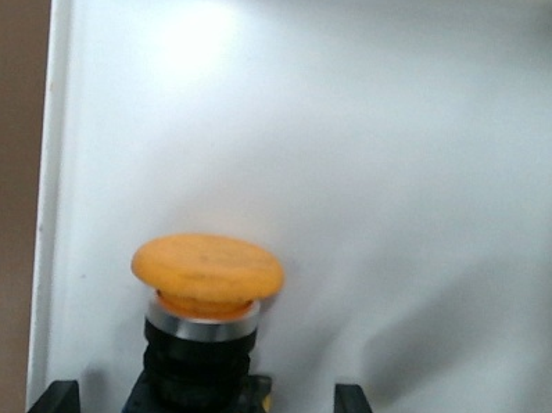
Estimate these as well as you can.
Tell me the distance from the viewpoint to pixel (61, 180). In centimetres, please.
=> Approx. 16 cm.
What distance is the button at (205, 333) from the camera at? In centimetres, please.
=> Approx. 14 cm.
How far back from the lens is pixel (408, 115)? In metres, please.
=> Approx. 0.16 m.
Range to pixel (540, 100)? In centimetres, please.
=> Approx. 16 cm.
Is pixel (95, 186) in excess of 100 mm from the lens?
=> Yes.
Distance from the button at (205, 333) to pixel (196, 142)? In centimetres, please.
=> Approx. 6 cm.
